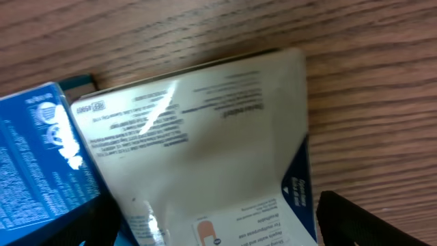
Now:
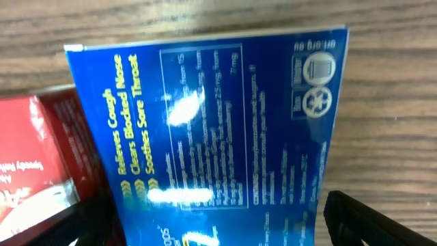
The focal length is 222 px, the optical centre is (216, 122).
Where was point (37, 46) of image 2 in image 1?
out of view
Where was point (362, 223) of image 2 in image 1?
on the gripper
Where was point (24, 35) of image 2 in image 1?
out of view
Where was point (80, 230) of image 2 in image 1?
on the gripper
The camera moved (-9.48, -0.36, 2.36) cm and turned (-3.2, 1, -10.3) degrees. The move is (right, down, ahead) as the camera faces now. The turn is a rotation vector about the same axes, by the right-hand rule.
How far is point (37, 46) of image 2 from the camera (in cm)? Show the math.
Match in image 1: out of view, so can't triangulate
Estimated depth ≈ 9.3 cm
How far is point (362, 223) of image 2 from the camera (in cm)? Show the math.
Match in image 1: it moves with the camera, so can't triangulate
Estimated depth ≈ 7.0 cm
